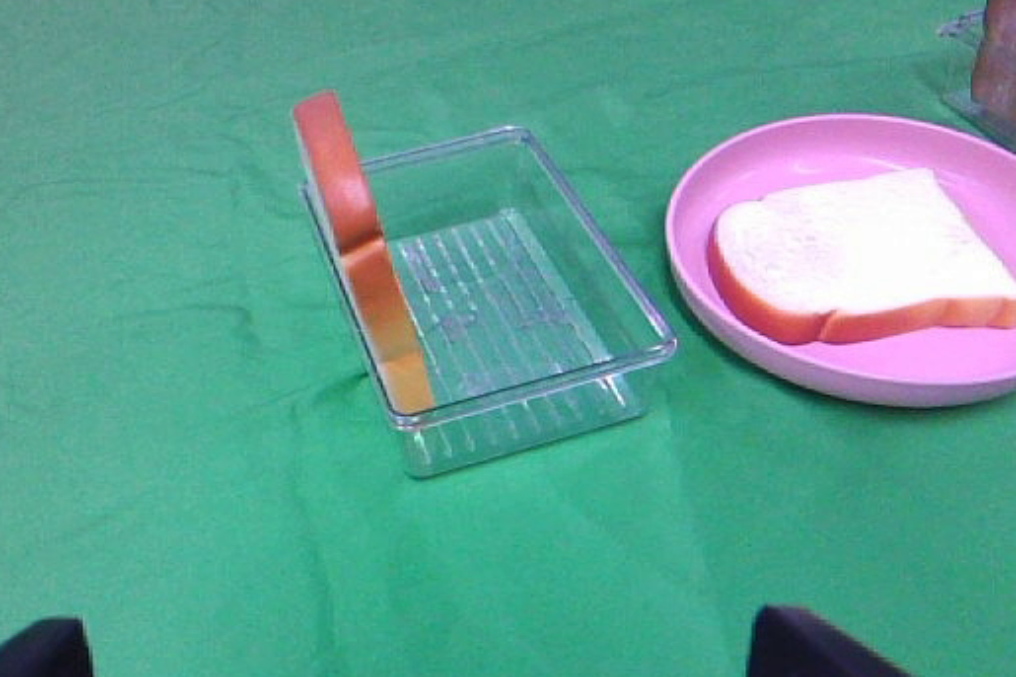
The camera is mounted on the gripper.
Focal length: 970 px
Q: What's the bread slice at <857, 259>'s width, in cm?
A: roughly 13.5 cm
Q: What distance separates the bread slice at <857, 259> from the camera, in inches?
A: roughly 19.4 in
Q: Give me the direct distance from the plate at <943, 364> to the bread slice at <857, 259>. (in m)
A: roughly 0.067 m
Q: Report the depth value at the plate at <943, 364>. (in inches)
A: roughly 18.4 in
